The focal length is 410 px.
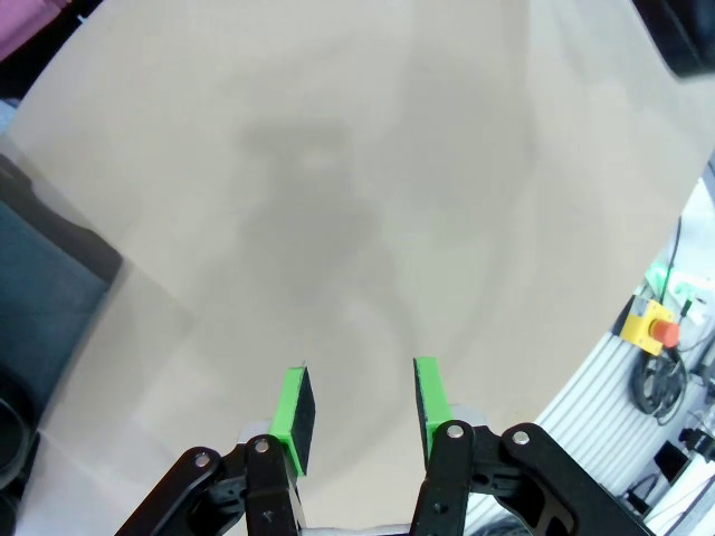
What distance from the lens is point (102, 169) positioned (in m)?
0.279

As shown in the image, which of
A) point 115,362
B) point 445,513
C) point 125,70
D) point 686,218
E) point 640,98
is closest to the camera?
point 445,513

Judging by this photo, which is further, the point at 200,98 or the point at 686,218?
the point at 686,218

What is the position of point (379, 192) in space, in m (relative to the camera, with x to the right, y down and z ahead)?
(0.017, -0.066, 0.322)

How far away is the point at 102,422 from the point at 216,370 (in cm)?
13.7

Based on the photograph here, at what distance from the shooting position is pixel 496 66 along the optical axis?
31.9 centimetres

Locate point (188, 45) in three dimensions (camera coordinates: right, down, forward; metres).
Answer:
(-0.139, -0.187, 0.274)

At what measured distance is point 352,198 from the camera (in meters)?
0.320

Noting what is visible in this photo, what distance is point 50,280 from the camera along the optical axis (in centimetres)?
22.3

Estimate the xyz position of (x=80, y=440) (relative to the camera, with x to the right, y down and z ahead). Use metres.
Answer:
(-0.277, 0.166, 0.313)

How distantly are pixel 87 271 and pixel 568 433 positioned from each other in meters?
0.689

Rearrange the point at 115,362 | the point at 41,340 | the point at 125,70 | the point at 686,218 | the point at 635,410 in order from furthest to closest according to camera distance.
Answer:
the point at 635,410 > the point at 686,218 > the point at 115,362 > the point at 125,70 > the point at 41,340

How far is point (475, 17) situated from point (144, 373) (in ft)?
1.430

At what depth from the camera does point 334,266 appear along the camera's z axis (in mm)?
327

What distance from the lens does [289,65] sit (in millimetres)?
292

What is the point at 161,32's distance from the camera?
267 millimetres

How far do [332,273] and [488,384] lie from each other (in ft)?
0.620

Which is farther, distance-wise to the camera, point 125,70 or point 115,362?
point 115,362

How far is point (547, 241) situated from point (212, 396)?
33.8cm

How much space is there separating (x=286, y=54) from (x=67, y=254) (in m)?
0.224

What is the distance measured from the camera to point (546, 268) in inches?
14.21

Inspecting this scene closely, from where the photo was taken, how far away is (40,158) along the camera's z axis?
26.4cm

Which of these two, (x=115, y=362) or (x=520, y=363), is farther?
(x=520, y=363)
